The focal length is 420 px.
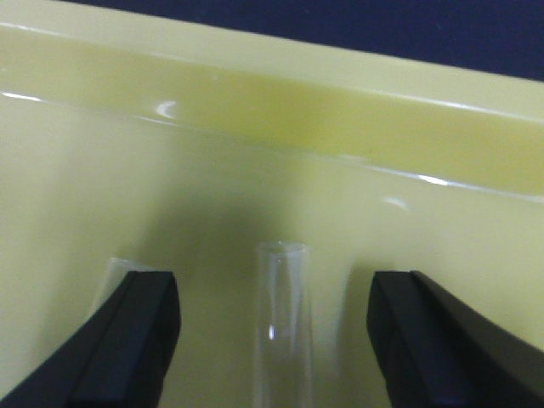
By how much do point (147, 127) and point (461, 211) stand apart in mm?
123

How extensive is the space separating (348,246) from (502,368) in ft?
0.268

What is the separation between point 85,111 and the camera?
172 mm

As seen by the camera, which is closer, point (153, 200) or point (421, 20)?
point (153, 200)

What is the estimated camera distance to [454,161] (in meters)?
0.137

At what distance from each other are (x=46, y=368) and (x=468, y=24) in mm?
188

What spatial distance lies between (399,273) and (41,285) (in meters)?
0.121

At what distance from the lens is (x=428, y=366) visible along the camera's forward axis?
0.253 ft

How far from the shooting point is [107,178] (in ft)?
0.531

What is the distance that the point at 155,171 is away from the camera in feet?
0.532

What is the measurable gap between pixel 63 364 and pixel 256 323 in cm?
6.9

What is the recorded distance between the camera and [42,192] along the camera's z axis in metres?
0.161

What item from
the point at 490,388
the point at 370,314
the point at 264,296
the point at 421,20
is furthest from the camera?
the point at 421,20

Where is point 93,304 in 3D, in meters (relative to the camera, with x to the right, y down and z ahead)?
(-0.059, 0.038, 0.141)

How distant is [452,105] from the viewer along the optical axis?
0.111 meters

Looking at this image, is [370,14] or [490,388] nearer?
[490,388]

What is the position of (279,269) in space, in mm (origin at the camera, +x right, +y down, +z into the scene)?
(2, 26, 136)

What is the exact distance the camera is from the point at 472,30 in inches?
6.92

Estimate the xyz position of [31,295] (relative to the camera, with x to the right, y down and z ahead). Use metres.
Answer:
(-0.083, 0.037, 0.147)

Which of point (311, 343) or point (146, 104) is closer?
point (311, 343)

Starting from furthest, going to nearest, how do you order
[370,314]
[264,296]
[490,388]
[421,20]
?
[421,20] > [264,296] > [370,314] > [490,388]

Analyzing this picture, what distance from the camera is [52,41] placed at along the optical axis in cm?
12.6
